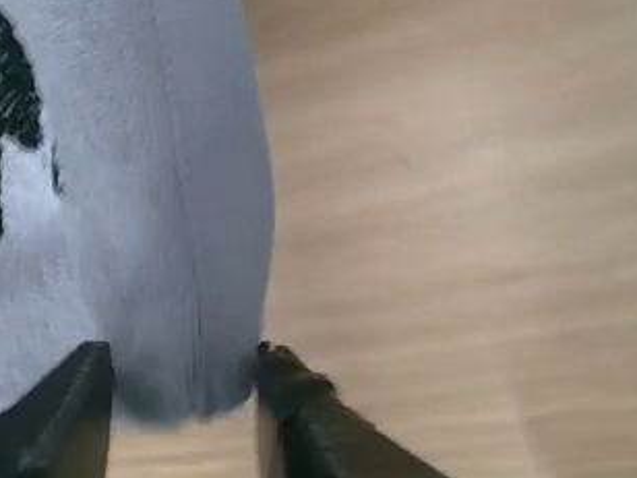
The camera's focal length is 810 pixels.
How far does the camera sit from pixel (578, 383)? Reply in plain English.
Estimated at 0.305 meters.

Depth reading at pixel (627, 232)? Reply in plain English.
Approximately 0.276 meters.

Distance of pixel (193, 350) from the lens? Reply in plain English.
Somewhere near 0.147 meters.

